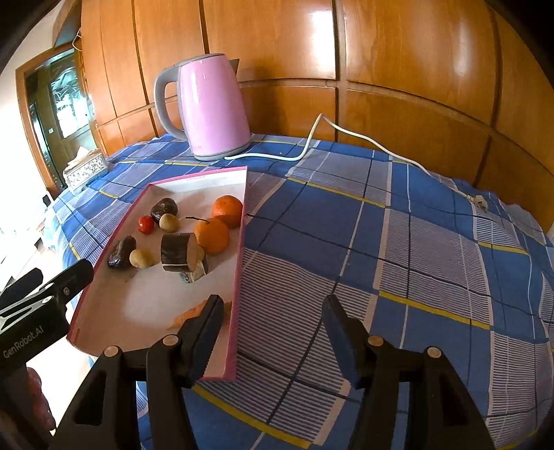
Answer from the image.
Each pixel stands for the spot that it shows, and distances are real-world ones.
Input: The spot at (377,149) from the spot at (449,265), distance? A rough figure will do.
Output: 0.32 m
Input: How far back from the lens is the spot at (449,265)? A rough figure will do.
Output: 0.20 m
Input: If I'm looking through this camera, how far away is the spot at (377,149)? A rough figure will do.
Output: 0.41 m
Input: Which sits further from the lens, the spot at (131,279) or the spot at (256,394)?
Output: the spot at (131,279)
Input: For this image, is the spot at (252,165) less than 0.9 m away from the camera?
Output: yes
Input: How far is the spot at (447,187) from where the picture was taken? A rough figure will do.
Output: 0.28 m
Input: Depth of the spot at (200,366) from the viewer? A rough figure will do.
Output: 0.07 m
